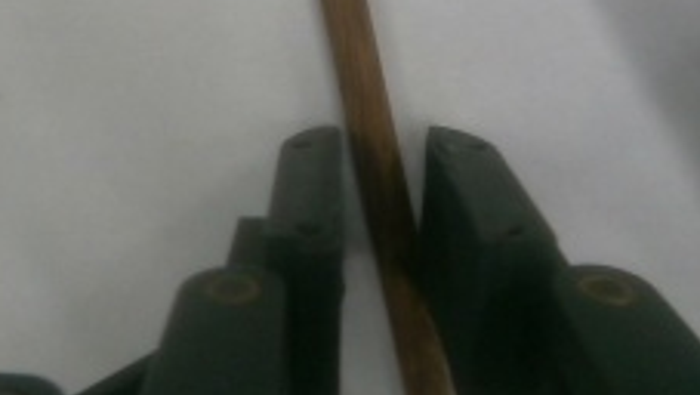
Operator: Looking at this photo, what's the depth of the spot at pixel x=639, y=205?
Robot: 11.4 cm
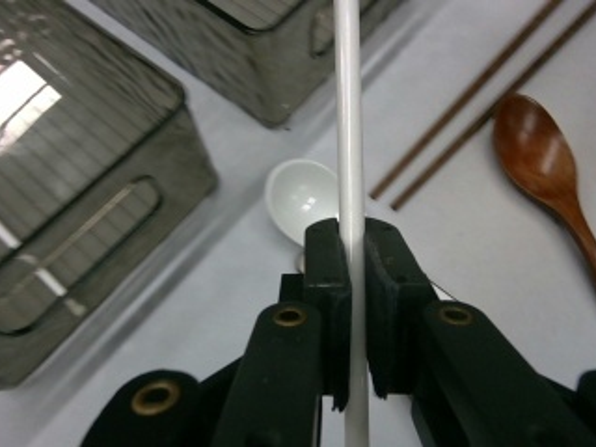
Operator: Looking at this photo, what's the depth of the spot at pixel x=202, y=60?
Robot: 23.1 cm
